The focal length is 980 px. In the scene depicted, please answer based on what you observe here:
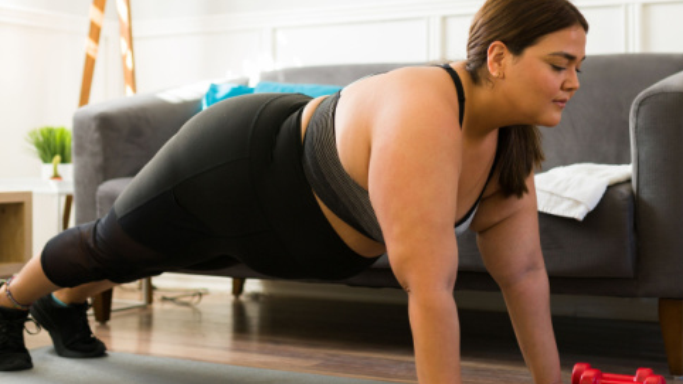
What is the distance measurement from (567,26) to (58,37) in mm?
2866

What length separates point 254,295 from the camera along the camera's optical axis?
3.76 m

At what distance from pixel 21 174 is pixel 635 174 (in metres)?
2.52

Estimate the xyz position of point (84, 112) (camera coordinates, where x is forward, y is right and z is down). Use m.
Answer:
(3.06, -0.78, -0.24)

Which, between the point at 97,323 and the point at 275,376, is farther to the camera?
the point at 97,323

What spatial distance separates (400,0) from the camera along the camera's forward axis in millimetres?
3531

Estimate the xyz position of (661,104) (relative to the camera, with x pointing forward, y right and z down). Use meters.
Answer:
(2.20, 0.73, -0.20)

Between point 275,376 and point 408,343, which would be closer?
point 275,376

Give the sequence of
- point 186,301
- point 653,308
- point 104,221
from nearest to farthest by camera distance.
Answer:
1. point 104,221
2. point 653,308
3. point 186,301

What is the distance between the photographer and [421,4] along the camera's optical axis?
348 centimetres

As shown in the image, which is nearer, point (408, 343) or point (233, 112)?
point (233, 112)

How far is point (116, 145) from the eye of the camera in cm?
302

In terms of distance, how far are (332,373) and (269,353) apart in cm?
32

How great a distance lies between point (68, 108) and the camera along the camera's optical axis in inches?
161

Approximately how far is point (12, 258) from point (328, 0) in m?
1.46

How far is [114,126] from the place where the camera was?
303 centimetres

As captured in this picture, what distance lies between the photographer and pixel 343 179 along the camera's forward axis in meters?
1.72

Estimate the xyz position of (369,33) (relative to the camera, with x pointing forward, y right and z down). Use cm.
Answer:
(360, 10, -58)

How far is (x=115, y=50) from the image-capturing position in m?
4.19

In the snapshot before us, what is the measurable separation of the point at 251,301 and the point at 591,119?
1.44 metres

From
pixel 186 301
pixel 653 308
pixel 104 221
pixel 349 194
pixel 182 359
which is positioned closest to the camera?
pixel 349 194

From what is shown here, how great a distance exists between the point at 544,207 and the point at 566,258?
0.13 m

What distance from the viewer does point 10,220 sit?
122 inches
